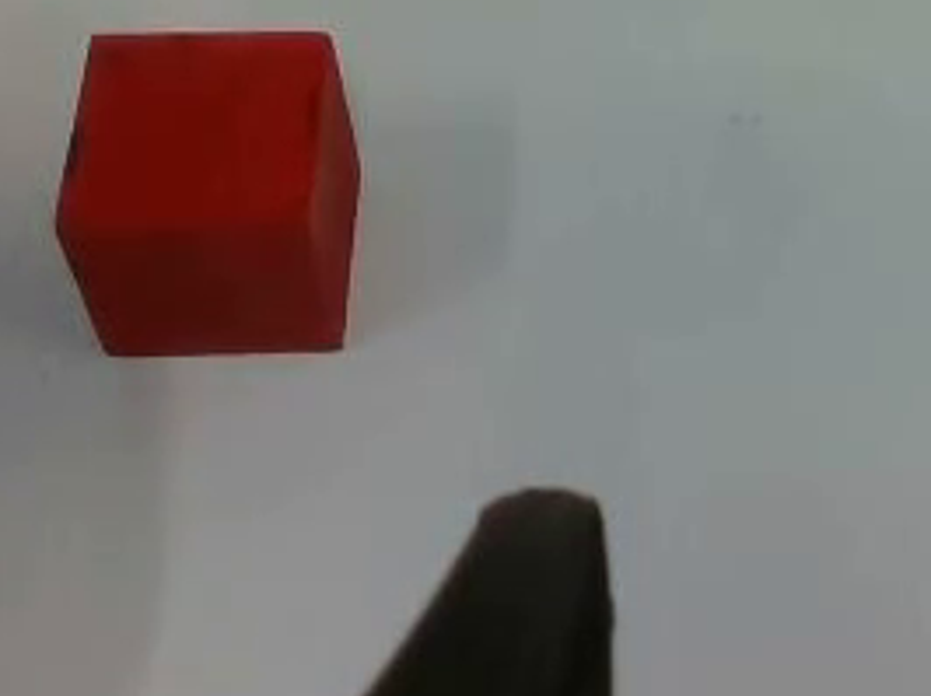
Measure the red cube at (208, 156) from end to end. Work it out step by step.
True span ≈ 6.5 cm
Edge pixels: (208, 36), (208, 351)
Span in the image = 351 - 36 = 315 px
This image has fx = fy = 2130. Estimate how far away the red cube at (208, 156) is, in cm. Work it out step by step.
Depth = focal length · true span / span in the image = 2130 · 6.5 / 315 = 44.0 cm
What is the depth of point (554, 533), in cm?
10.6
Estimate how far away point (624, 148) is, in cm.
47.5
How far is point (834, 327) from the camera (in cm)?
44.4
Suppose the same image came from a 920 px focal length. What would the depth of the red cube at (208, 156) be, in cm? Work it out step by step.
Depth = focal length · true span / span in the image = 920 · 6.5 / 315 = 19.0 cm
